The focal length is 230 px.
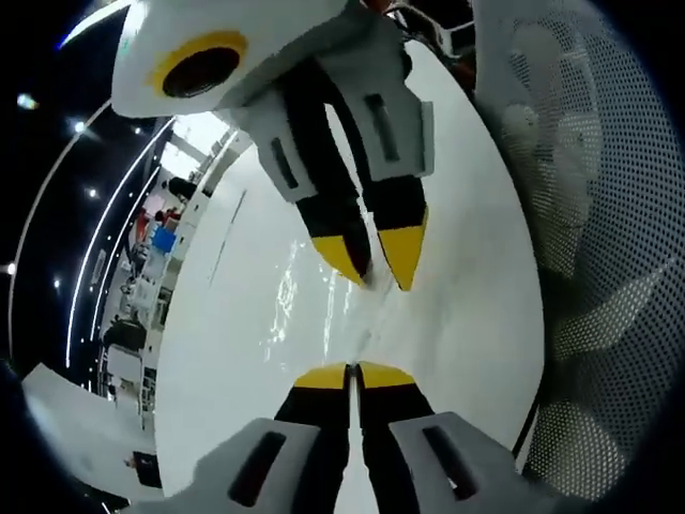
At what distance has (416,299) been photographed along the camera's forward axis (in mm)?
173

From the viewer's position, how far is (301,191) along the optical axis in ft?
0.366

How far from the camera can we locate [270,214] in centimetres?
40.8

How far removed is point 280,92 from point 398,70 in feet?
0.167

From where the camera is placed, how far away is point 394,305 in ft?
0.598

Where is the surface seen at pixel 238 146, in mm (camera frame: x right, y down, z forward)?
(-1454, -1480, 2478)

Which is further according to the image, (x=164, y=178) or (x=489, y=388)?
(x=164, y=178)

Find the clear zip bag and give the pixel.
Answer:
(321, 311)

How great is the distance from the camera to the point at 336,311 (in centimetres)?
21.7

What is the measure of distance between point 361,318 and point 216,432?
13.66 inches

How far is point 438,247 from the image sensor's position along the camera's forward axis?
0.587ft

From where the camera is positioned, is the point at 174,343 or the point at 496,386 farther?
the point at 174,343

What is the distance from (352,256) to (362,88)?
0.093 m

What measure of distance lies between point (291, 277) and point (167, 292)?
4.098 meters

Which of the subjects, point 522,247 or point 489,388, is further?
point 522,247

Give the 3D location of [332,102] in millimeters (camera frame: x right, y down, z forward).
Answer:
(-8, -75, 91)

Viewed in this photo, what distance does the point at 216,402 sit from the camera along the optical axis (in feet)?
0.930

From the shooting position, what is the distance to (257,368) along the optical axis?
252 mm
